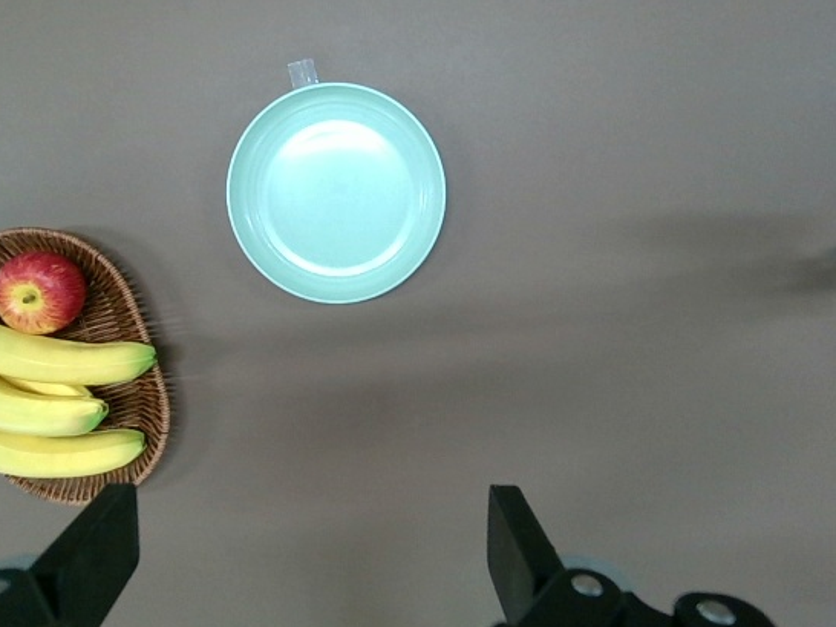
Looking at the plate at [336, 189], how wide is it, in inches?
8 in wide.
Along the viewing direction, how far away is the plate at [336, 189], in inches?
Roughly 22 in.
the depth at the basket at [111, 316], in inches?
Roughly 23 in from the viewpoint.
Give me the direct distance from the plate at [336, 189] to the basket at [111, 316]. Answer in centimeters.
25 cm
